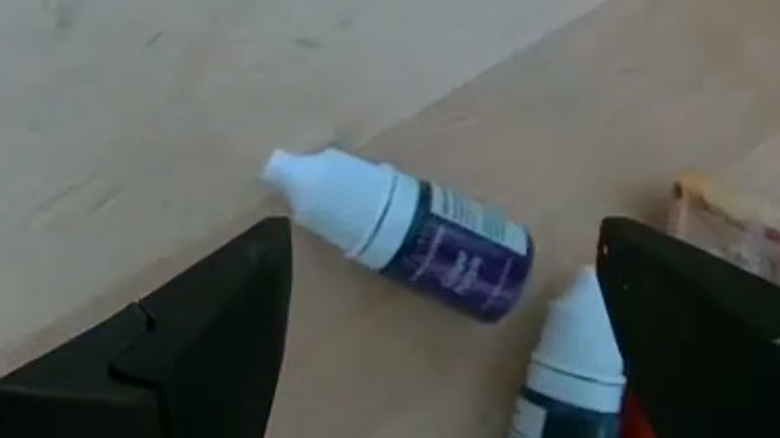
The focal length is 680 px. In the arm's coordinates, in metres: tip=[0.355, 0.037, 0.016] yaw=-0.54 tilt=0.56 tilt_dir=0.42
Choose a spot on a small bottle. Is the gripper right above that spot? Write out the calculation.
Small bottle: pixel (428, 237)
Where the gripper would land: (424, 237)
Offset right in the image ≈ 0.000 m
Offset up in the image ≈ 0.000 m
Image right, in the arm's axes = (cos(yaw), sin(yaw)) = (cos(-0.54), sin(-0.54)) = (0.858, -0.514)
Image up, in the arm's axes = (-sin(yaw), cos(yaw)) = (0.514, 0.858)
Move = offset right * image right + offset up * image up = 0.000 * (0.858, -0.514) + 0.000 * (0.514, 0.858) = (0.000, 0.000) m
New position = tip + move = (0.355, 0.037) + (0.000, 0.000) = (0.355, 0.037) m
Length of the move = sqrt(0.000^2 + 0.000^2) = 0.000 m
Lined up (within 0.02 m)? 0.000 < 0.02, so yes
